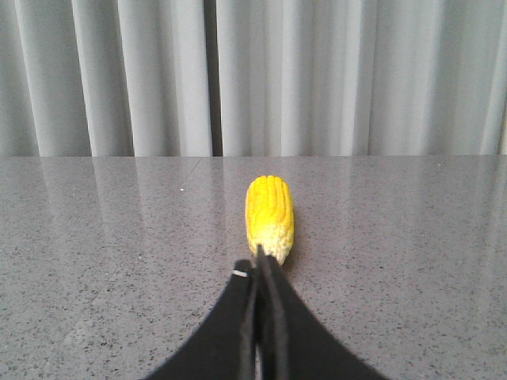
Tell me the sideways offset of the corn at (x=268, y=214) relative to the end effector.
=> right 1.2 centimetres
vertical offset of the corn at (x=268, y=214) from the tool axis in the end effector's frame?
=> down 8.3 centimetres
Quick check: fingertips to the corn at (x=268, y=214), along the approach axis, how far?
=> 22.4 centimetres
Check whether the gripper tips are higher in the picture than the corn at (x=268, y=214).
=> no
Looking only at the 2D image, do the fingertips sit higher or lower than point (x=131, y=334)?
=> higher
